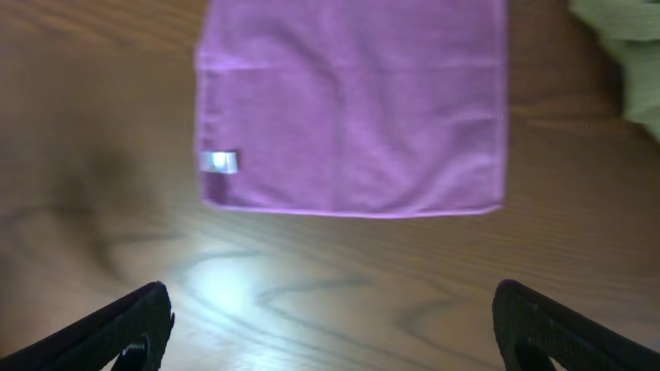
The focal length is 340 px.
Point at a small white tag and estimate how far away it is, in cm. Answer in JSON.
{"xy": [219, 163], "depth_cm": 34.3}
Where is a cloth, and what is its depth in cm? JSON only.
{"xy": [352, 87], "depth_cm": 32.6}
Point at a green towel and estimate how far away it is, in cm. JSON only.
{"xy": [624, 20], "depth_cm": 27.0}
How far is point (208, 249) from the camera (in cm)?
34.6
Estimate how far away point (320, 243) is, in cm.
33.4
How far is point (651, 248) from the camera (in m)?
0.303
